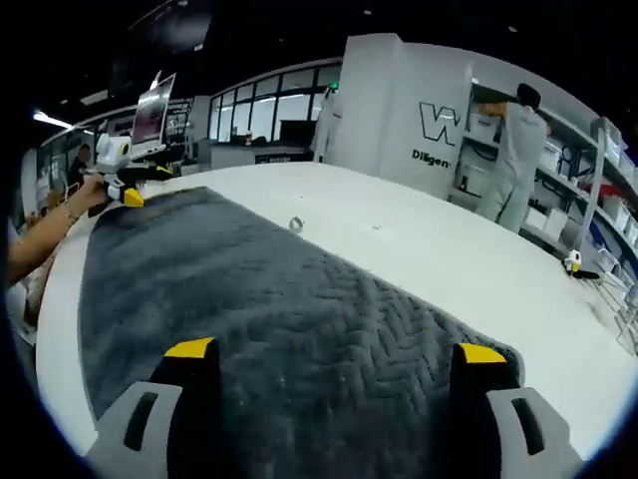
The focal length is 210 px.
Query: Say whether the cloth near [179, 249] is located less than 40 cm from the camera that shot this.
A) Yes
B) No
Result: A
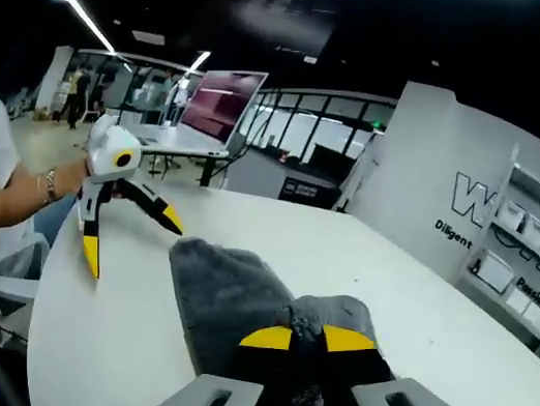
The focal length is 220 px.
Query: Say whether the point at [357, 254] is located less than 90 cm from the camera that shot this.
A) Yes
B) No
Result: A
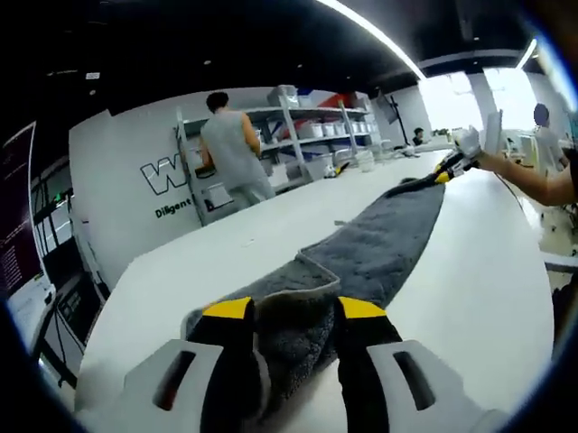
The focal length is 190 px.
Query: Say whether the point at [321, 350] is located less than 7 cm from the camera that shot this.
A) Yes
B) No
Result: B
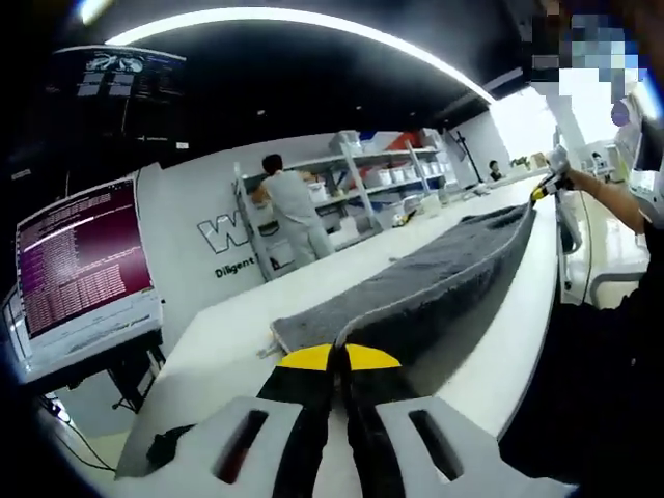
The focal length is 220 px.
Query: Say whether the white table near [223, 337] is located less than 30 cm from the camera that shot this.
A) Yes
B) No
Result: B
